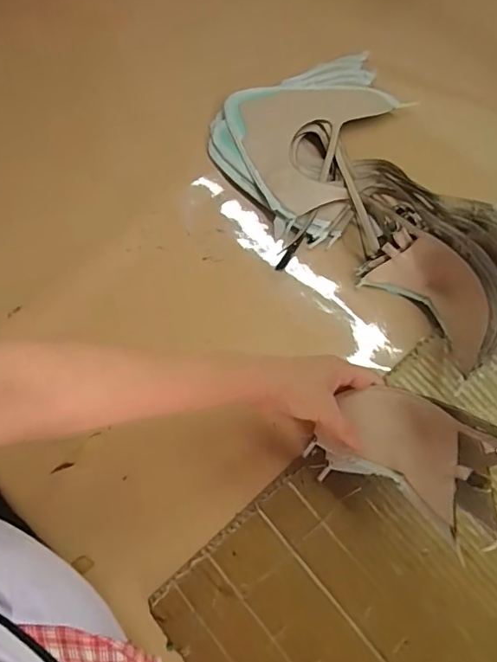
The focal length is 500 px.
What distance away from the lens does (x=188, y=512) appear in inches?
19.29

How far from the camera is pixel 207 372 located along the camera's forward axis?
0.384 metres

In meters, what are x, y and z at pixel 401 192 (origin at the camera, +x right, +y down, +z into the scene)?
(0.169, -0.154, 0.558)

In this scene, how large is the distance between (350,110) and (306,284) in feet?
0.742

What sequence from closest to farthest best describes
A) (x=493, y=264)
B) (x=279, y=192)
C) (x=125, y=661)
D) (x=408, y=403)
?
(x=125, y=661) → (x=408, y=403) → (x=493, y=264) → (x=279, y=192)

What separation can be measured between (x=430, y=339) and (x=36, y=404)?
1.314 feet

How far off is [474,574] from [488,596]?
21mm

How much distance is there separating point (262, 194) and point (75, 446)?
340mm

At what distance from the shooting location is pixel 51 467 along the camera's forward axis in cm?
48.9

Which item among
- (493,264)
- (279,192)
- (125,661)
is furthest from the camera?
(279,192)

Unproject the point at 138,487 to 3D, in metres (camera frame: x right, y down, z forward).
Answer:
(-0.108, 0.153, 0.494)

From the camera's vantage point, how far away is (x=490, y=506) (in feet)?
1.261

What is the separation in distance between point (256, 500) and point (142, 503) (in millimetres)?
111

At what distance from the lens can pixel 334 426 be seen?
0.439m

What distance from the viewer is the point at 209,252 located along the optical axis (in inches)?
22.45

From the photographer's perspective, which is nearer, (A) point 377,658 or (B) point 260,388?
(B) point 260,388

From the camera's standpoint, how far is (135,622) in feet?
1.497

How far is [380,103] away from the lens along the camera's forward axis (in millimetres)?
611

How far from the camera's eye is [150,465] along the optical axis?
500 mm

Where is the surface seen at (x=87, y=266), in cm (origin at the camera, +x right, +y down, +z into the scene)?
(-18.3, -7.3, 55.8)

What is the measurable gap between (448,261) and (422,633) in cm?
34.8

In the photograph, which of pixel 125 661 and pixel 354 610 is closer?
pixel 125 661

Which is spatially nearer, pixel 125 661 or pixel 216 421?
pixel 125 661
